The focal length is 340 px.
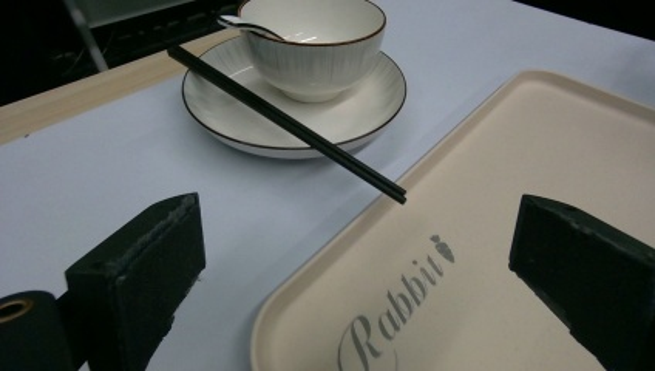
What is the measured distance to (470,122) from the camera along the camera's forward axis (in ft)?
0.921

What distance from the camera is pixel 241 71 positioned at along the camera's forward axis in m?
0.313

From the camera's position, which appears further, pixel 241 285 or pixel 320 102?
pixel 320 102

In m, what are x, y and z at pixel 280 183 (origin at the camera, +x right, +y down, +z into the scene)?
(-0.034, -0.002, 0.244)

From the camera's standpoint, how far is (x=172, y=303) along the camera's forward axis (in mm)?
73

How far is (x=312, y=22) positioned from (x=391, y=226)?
0.204 meters

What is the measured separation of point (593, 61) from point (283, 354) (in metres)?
0.453

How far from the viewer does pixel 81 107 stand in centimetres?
32.5

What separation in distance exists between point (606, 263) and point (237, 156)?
0.764ft

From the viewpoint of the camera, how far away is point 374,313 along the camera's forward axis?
18.1 centimetres

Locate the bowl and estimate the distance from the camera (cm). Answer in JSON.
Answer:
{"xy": [312, 47], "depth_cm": 22.3}

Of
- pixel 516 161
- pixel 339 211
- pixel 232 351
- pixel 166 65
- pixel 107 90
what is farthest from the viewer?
pixel 166 65

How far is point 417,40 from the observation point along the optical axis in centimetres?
40.1

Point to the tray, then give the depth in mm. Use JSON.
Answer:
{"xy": [493, 192], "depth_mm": 241}

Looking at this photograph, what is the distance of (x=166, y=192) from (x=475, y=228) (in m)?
0.211

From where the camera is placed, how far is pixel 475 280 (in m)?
0.196

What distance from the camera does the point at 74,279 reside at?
5.6 centimetres

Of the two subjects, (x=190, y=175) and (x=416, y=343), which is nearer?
(x=416, y=343)

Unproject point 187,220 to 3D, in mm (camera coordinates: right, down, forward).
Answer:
(-33, 8, 80)

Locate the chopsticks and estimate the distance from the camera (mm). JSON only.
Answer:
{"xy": [294, 129], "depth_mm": 227}
